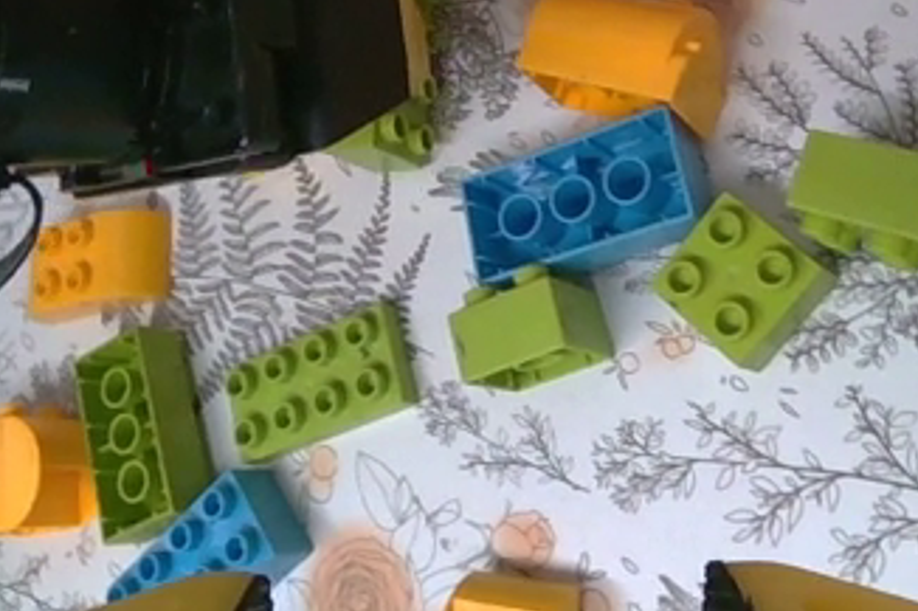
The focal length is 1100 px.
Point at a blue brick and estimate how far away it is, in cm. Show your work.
Position in the image: (609, 198)
Opposite edges: (471, 243), (703, 163)
Size in the image = sqrt((703 - 471)^2 + (243 - 163)^2) = 245 px
Physical size: about 6.7 cm
Depth = focal length * physical size / size in the image = 1100 * 6.7 / 245 = 30.1 cm
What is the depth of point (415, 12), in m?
0.298
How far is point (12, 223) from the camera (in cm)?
44.2
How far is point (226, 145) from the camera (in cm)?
23.5
